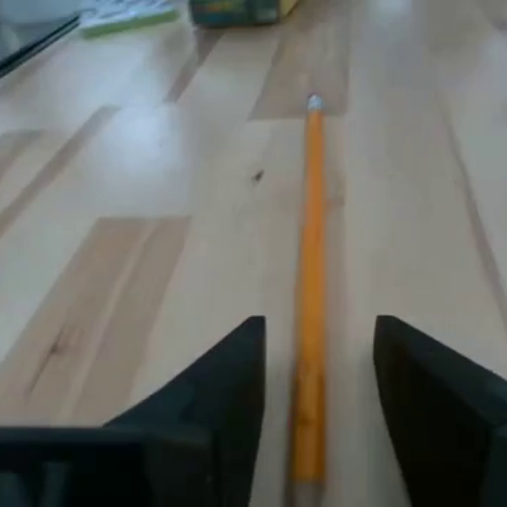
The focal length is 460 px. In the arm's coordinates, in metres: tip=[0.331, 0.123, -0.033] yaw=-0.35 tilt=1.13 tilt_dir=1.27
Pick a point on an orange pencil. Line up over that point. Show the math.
Orange pencil: at (309, 423)
Spot straight below the gripper: (320, 340)
Offset right in the picture ≈ -0.003 m
Offset up in the picture ≈ -0.021 m
Picture right, in the arm's axes = (cos(yaw), sin(yaw)) = (cos(-0.35), sin(-0.35)) = (0.939, -0.343)
Picture up, in the arm's axes = (-sin(yaw), cos(yaw)) = (0.343, 0.939)
Move = offset right × picture right + offset up × picture up = -0.003 × (0.939, -0.343) + (-0.021) × (0.343, 0.939) = (-0.010, -0.019) m
Goal = tip + move = (0.331, 0.123) + (-0.010, -0.019) = (0.321, 0.104) m
Length of the move = √((-0.010)² + (-0.019)²) = 0.021 m
Lined up to begin with (within 0.02 m)? 0.021 ≥ 0.02, so no
